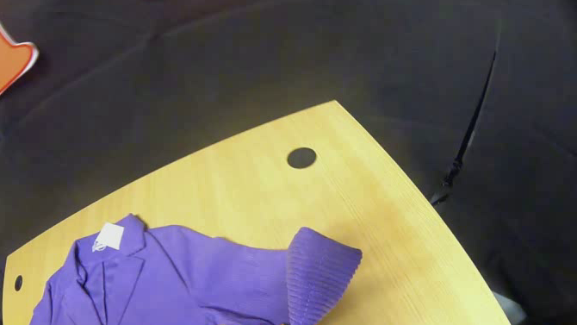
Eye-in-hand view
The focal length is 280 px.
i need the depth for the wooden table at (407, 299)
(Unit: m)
0.294 m
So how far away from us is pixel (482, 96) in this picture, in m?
0.639 m
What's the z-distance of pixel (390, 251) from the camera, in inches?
13.9 in
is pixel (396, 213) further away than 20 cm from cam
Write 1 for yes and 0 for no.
1
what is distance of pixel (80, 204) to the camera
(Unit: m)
0.530 m
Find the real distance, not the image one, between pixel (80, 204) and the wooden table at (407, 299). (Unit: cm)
71.3 cm
